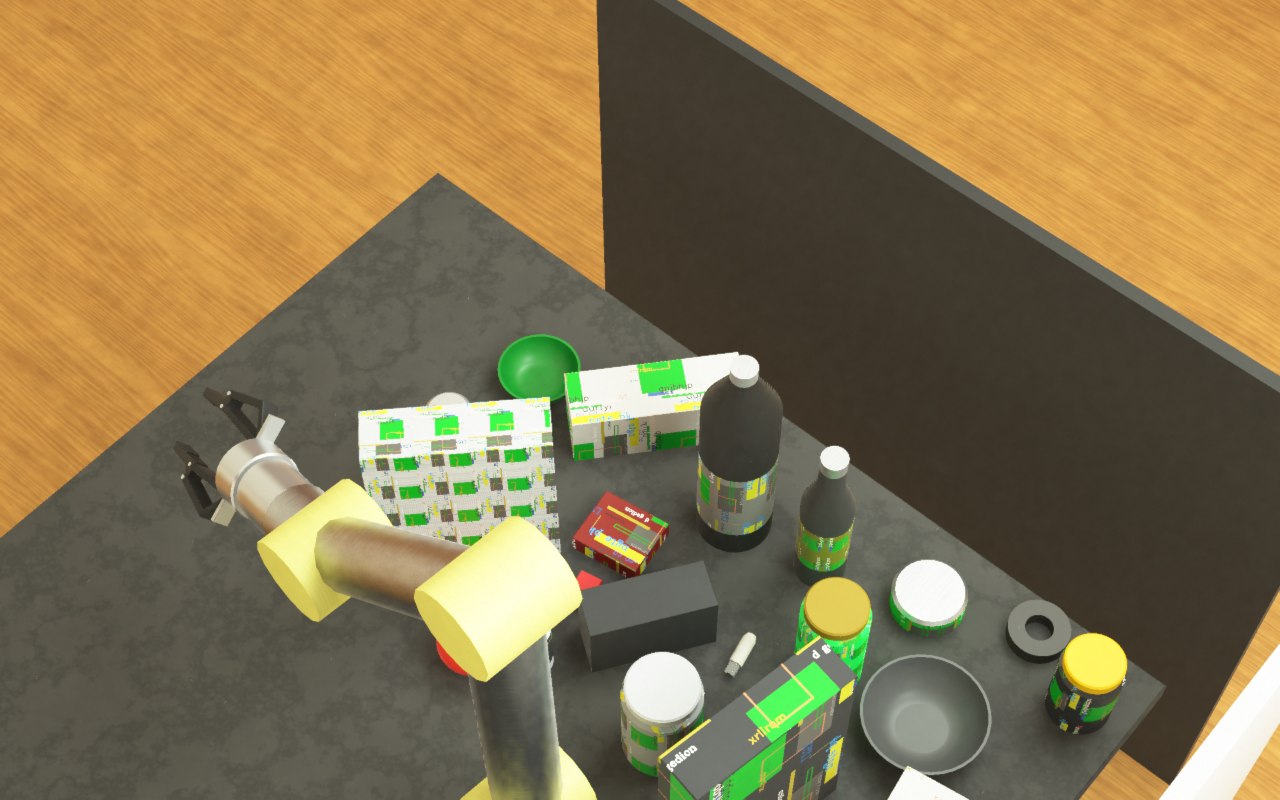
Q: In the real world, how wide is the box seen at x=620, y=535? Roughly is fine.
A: Roughly 9 cm.
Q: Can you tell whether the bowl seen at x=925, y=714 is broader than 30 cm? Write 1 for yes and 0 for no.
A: 0
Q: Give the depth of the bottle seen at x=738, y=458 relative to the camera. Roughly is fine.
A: Close to 215 cm.
